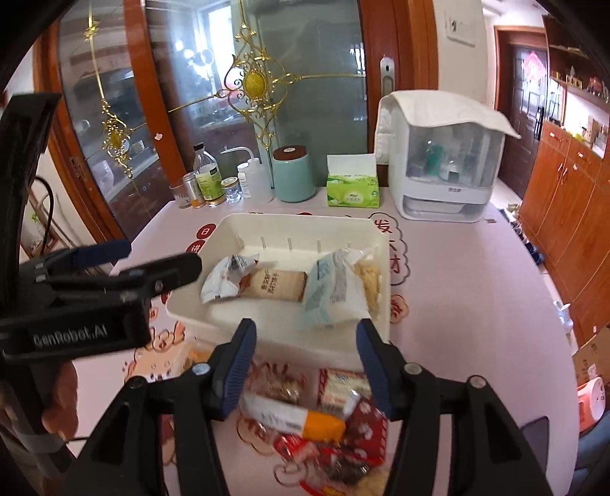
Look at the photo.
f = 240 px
How far back from the lens is the point at 140,115 (mm)? A rough figure will do. The z-distance from the camera to the point at 140,115 is 556 mm.
How far is the point at 313,356 from me, looking through this camera (mm)? A rough figure will do. From the viewpoint of this photo, the point at 313,356 is 264 mm away.
In the actual world, the point at 313,356 is how far from the point at 469,245 (mm)? A rough figure will do. The segment joining the point at 313,356 and the point at 469,245 has a length of 430 mm.
How far is the point at 257,227 away from the point at 140,115 (mm)? A rough figure will do. The point at 140,115 lies at a distance from the point at 257,227 of about 693 mm.
Compare the point at 469,245 with the point at 235,419: which one is closer to the camera? Of the point at 469,245 and the point at 235,419, the one in front from the camera's view is the point at 235,419.
